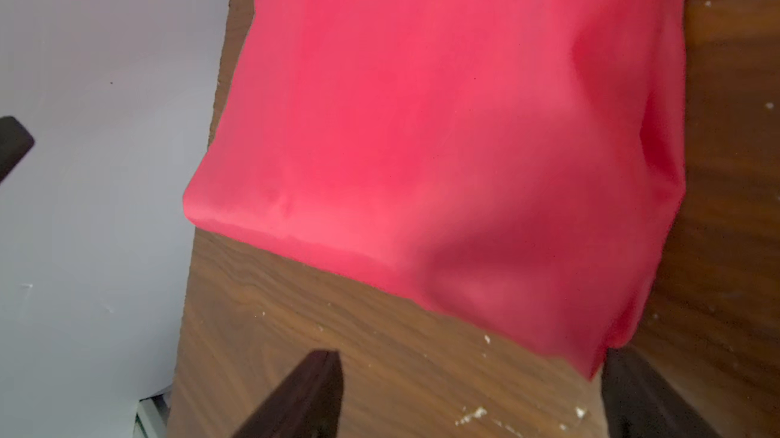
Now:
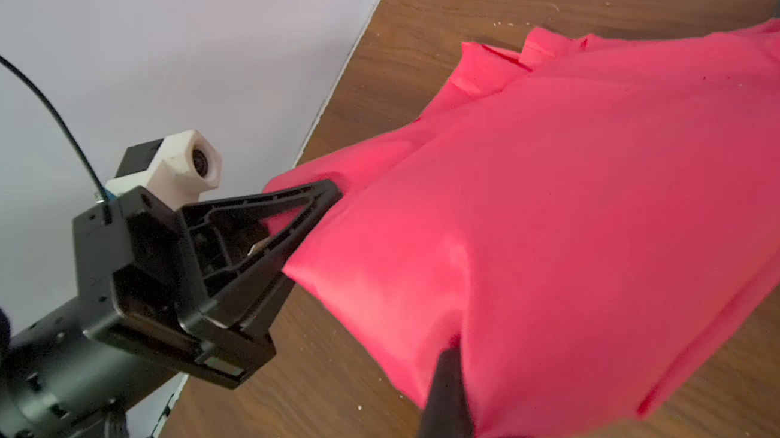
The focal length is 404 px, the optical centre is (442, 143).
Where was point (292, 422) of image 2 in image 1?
[272, 289]
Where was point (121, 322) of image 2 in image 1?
out of view
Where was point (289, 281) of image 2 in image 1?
moved
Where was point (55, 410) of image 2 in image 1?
moved
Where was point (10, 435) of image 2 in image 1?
out of view
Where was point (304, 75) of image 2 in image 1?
out of view
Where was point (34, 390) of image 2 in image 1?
out of view
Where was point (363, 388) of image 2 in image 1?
hidden
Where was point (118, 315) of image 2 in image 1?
out of view
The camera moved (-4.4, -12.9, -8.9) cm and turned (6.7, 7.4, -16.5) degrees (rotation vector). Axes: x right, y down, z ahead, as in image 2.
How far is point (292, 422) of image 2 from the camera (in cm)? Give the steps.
In image 1: (272, 289)
Lens distortion: small, but non-square pixels can throw off triangulation
Depth ≈ 31.5 cm
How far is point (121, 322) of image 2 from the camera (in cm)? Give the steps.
In image 1: out of view, so can't triangulate
Depth ≈ 15.6 cm
